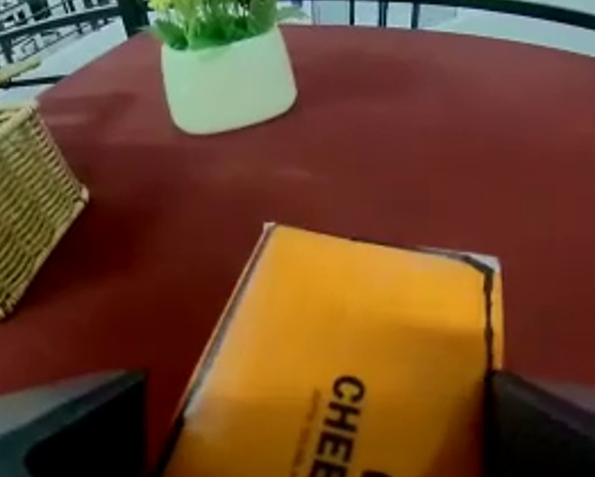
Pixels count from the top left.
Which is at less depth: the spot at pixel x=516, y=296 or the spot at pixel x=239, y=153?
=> The spot at pixel x=516, y=296.
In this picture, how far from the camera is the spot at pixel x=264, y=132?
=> ~31.5cm.
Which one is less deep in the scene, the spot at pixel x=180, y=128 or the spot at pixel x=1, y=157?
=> The spot at pixel x=1, y=157.
